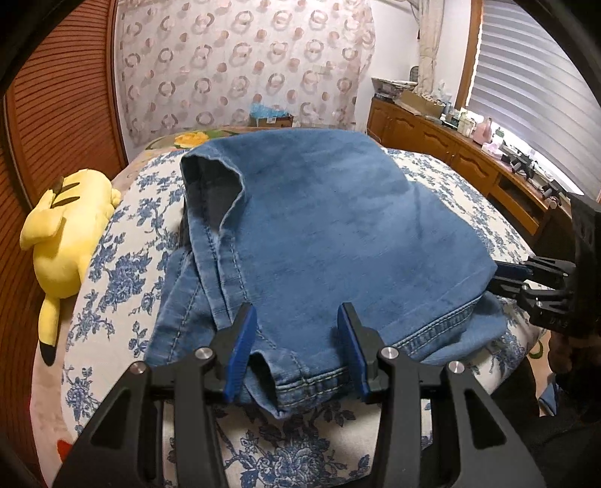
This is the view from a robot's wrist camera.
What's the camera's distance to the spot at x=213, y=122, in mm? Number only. 1719
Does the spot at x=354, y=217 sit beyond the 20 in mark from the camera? no
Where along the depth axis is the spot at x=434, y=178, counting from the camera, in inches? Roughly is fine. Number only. 16
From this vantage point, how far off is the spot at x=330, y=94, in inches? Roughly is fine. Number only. 69
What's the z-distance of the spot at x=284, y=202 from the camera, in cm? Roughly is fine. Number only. 19
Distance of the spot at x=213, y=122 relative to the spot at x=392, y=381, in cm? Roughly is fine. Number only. 217
